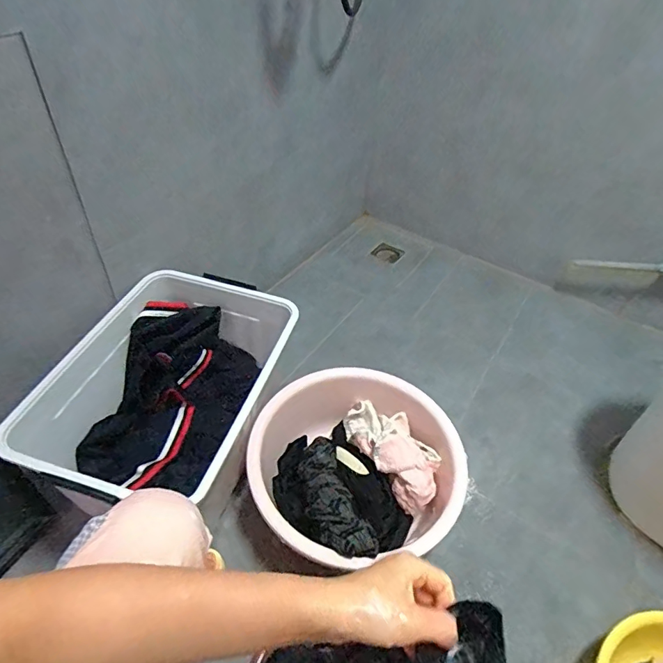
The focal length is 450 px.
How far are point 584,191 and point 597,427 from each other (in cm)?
63.9

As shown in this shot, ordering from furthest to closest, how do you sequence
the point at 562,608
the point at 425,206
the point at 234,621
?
the point at 425,206, the point at 562,608, the point at 234,621

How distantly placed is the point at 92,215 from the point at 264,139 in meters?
0.45

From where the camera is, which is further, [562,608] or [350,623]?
[562,608]

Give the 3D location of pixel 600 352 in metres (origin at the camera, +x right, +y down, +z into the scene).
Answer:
(0.718, 0.055, 1.207)

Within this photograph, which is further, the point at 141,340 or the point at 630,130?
the point at 630,130

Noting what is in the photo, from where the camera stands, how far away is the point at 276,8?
844 millimetres

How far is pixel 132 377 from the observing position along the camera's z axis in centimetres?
85.6

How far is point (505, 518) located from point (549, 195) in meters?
0.91

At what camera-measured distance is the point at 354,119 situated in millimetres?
1266

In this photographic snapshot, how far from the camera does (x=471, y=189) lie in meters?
1.41

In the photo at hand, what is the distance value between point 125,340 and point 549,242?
1189 millimetres

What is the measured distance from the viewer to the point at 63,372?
73.5 centimetres

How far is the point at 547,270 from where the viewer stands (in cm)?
138.6

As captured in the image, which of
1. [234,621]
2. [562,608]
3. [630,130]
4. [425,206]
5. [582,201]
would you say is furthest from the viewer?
[425,206]

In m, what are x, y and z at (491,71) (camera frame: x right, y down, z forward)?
(0.421, -0.686, 1.193)

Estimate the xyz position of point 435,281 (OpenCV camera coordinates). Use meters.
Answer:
(0.315, -0.150, 1.367)

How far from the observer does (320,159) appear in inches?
50.61

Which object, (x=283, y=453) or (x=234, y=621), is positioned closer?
(x=234, y=621)

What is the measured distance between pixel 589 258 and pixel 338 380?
33.99 inches

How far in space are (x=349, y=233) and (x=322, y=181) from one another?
8.52 inches

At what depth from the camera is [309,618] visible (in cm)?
33.5

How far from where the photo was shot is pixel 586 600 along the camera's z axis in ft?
2.58
